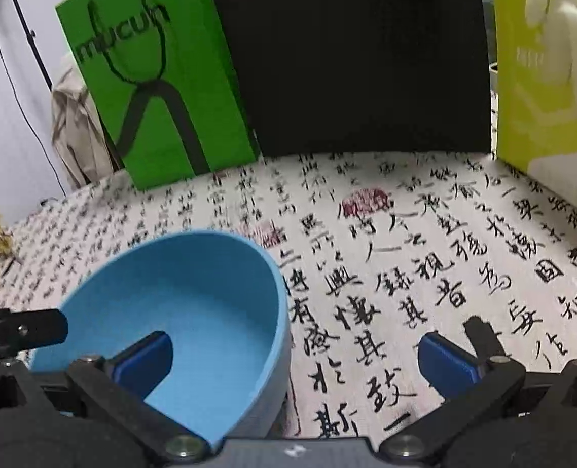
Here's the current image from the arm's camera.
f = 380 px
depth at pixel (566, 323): 172mm.
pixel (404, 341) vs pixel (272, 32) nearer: Pixel (404, 341).
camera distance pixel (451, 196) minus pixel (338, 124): -83mm.
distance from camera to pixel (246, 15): 324mm.
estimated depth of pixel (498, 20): 233mm.
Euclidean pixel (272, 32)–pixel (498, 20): 208mm.
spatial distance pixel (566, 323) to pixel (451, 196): 148mm.
